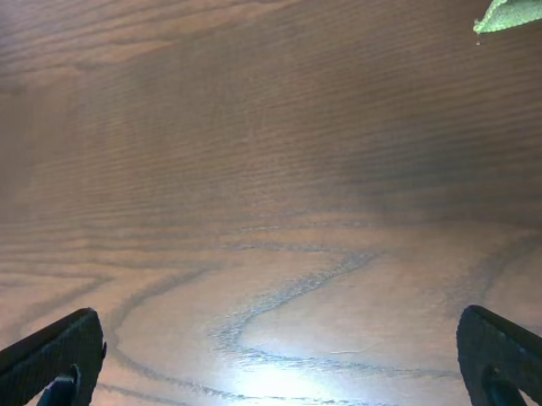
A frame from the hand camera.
whats the distance to the green cloth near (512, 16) from the gripper fingers
Measure in centimeters. Round it. Don't use digits.
Twenty-two centimetres.
